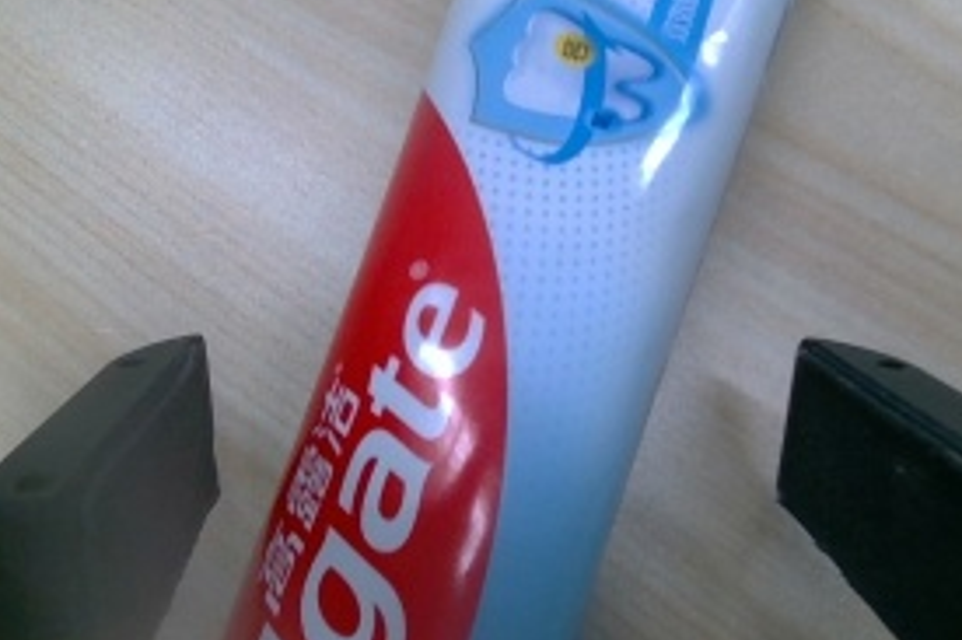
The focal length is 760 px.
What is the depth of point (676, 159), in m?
0.097
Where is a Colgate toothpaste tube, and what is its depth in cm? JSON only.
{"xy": [512, 351], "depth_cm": 8.7}
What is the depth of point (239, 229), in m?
0.123
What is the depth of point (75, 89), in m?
0.129
